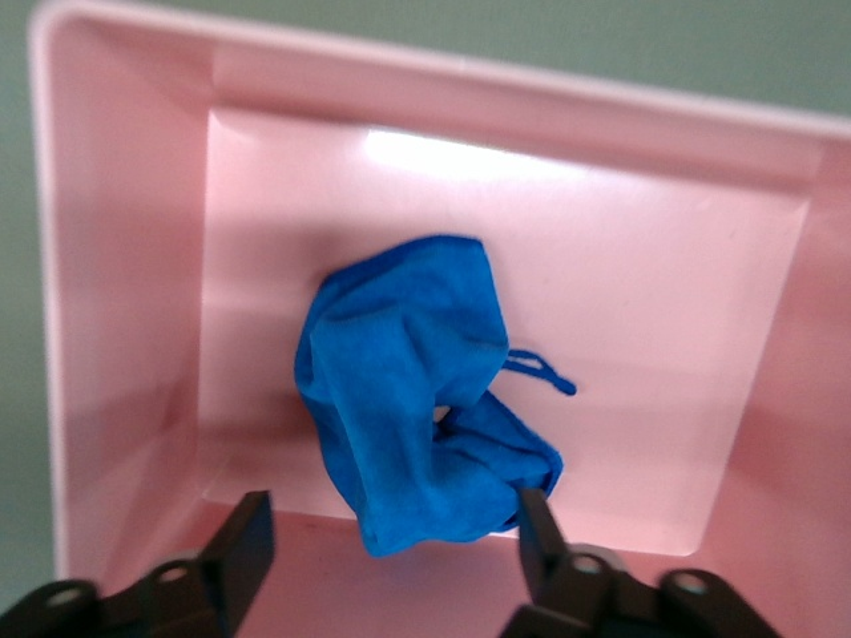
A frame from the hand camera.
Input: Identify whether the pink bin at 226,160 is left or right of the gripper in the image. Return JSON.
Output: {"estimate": "left"}
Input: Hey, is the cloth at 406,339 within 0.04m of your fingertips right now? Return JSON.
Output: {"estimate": false}
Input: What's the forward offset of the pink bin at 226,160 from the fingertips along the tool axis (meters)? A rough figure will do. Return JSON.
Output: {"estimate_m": 0.10}
